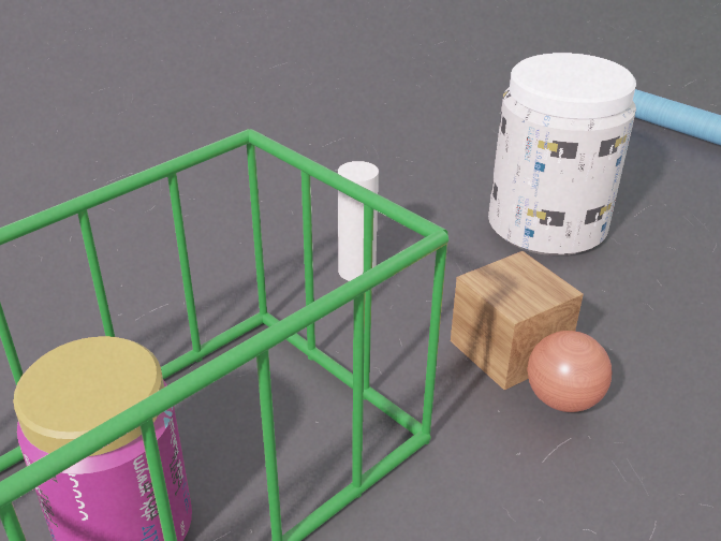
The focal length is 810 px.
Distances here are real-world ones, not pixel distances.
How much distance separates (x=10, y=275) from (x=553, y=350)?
15.07 inches

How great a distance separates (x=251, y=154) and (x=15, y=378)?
176 millimetres

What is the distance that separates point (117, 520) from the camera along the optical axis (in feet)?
1.149

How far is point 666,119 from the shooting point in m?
0.758

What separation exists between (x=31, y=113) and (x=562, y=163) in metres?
0.531

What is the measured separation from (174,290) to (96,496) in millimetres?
241

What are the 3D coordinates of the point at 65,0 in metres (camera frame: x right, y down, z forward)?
(-0.399, -0.366, 1.079)

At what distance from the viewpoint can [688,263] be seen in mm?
597

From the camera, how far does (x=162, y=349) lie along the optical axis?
51.4cm

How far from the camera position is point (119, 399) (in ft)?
1.102

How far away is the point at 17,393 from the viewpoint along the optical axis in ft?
1.109

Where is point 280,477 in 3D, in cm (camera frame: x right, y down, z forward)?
(-4.3, 11.1, 43.3)

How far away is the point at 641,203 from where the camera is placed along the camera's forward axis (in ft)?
2.177

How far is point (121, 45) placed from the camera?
0.944m

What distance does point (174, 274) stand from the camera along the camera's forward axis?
0.579 m

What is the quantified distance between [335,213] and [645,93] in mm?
336

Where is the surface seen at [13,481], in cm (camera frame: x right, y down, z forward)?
(-11.1, 6.7, 25.3)

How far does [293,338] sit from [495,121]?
1.215 feet
